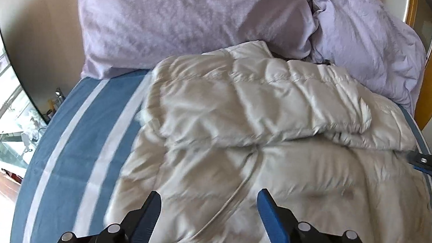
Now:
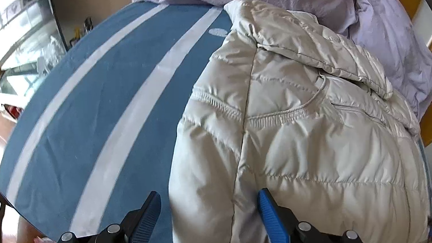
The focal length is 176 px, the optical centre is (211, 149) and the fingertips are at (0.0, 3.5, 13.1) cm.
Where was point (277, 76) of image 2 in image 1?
[177, 191]
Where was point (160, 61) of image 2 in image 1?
[90, 178]
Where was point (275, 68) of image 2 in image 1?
[179, 176]
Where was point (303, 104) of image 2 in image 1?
[199, 230]
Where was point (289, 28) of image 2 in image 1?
[202, 102]
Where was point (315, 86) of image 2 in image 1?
[240, 176]
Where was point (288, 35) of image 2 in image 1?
[197, 118]
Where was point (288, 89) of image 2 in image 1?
[183, 213]
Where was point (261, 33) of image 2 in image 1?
[165, 128]
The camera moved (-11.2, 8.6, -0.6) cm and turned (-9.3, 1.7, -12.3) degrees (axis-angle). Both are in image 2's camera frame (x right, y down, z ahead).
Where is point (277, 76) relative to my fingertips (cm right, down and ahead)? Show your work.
In image 1: (177, 191)
Lens distortion: too large to triangulate
Depth ≈ 16.0 cm
Right of the camera ≈ 6.8 cm
Down from the camera ≈ -7.5 cm
From the fingertips = (right, down, depth) − fingertips = (6.8, -7.5, 16.0) − (0.0, 3.5, 13.1) = (6.8, -11.0, 2.9) cm
Between the fingers? no
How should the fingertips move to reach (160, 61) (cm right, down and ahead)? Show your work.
In image 1: (90, 178)
Lens distortion: too large to triangulate
Depth ≈ 21.4 cm
Right of the camera ≈ -6.9 cm
Down from the camera ≈ -12.1 cm
From the fingertips = (right, down, depth) − fingertips = (-6.9, -12.1, 21.4) − (0.0, 3.5, 13.1) = (-6.9, -15.6, 8.3) cm
Between the fingers? no
